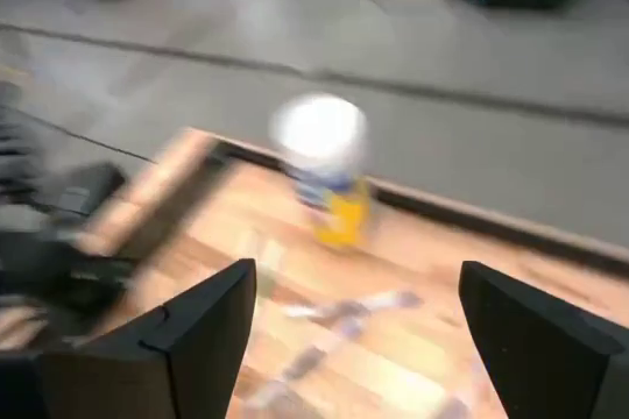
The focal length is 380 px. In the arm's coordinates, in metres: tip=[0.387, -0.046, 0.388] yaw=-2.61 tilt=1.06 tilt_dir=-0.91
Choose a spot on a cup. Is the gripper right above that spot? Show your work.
Cup: at (325, 158)
Where the gripper would land: below the picture
Gap right in the picture ≈ -0.056 m
Gap up in the picture ≈ 0.270 m
Picture right, in the arm's axes = (cos(yaw), sin(yaw)) = (cos(-2.61), sin(-2.61)) = (-0.862, -0.507)
Picture up, in the arm's axes = (-sin(yaw), cos(yaw)) = (0.507, -0.862)
Move = gap right × picture right + gap up × picture up = -0.056 × (-0.862, -0.507) + 0.270 × (0.507, -0.862) = (0.185, -0.204) m
Goal = tip + move = (0.387, -0.046) + (0.185, -0.204) = (0.572, -0.250) m
Length of the move = √(0.185² + (-0.204)²) = 0.275 m
Lined up (within 0.02 m)? 0.275 ≥ 0.02, so no
